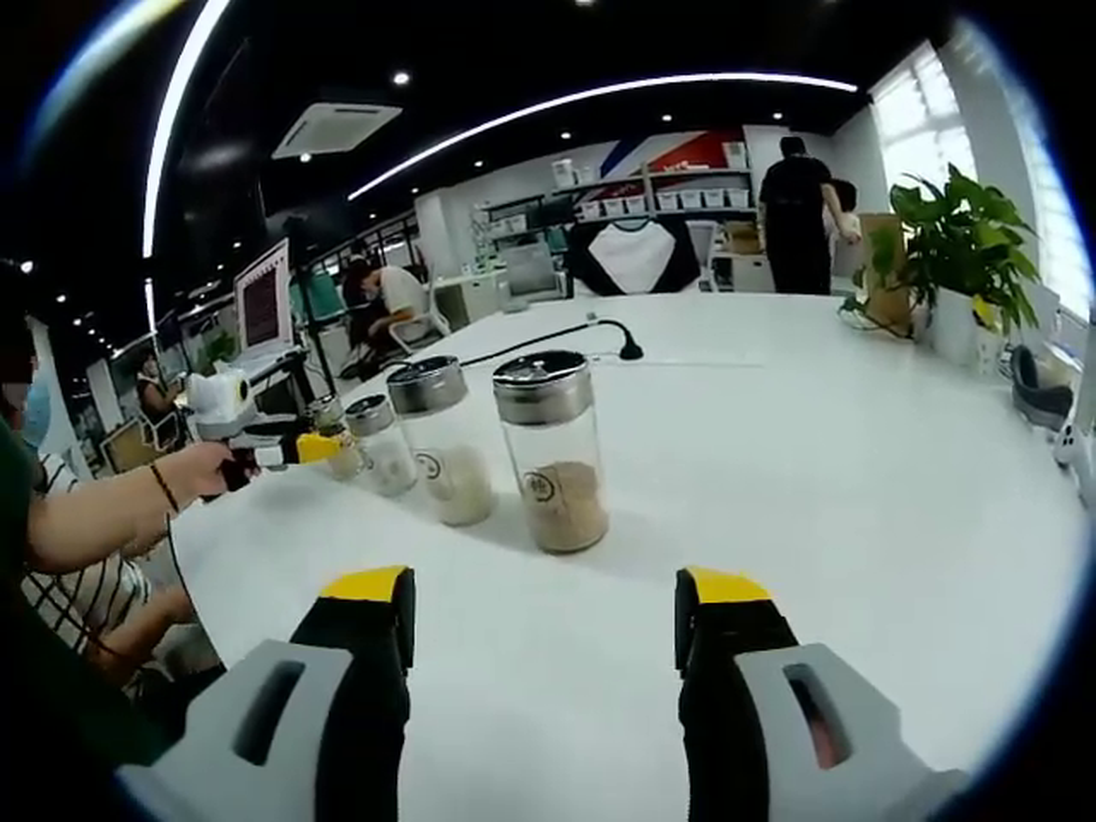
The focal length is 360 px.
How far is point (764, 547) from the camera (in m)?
0.188
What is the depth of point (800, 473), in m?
0.237
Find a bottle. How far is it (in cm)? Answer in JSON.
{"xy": [542, 389], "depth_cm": 17.5}
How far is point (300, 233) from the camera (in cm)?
143.6
